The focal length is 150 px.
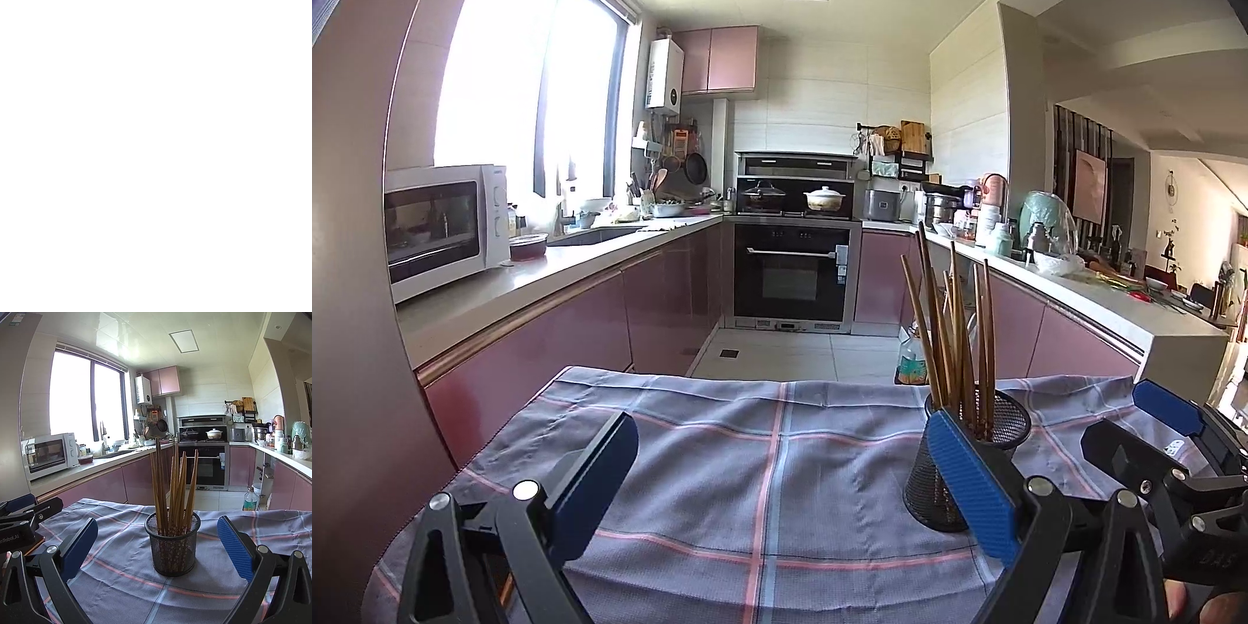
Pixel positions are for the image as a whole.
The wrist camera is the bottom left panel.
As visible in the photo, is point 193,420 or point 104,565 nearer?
point 104,565

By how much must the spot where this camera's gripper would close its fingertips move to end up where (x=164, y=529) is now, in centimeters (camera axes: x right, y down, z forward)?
(1.2, 5.9, 11.2)

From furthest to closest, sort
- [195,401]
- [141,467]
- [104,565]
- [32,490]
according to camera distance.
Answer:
[195,401] > [141,467] > [32,490] > [104,565]

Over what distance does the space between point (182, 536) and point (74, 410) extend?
1.721 metres

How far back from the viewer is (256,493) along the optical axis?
4.605 feet

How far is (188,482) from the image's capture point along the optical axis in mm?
2402

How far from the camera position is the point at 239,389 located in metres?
2.123

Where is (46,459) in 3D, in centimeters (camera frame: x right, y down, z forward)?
(-68.2, -6.9, 73.3)

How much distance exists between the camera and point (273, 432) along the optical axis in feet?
4.190

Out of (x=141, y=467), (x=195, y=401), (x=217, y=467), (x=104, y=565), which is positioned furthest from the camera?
(x=195, y=401)

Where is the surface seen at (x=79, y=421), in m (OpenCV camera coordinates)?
(-0.877, -0.553, 1.485)

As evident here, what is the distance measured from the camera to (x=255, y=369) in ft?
5.173

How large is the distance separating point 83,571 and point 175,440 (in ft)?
8.405

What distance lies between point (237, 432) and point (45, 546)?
2427 millimetres

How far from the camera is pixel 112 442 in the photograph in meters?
1.751

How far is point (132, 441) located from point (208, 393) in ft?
5.452

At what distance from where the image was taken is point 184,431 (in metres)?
2.619

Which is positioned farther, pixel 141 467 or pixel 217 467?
pixel 217 467

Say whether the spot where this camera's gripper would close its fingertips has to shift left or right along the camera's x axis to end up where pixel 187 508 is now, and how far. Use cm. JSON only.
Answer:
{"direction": "right", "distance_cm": 5.3}

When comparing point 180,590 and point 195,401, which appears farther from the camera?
point 195,401

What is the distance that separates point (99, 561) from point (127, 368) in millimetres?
2685

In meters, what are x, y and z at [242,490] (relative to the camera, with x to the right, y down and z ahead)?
(1.380, 0.336, 2.034)

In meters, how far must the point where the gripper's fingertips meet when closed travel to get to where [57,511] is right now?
0.114

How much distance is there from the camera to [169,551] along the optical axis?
19.0 cm

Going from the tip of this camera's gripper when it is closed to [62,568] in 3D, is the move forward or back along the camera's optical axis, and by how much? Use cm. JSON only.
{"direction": "back", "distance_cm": 7.2}

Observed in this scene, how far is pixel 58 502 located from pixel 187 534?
0.170m

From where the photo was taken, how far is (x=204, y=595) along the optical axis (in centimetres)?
15.0
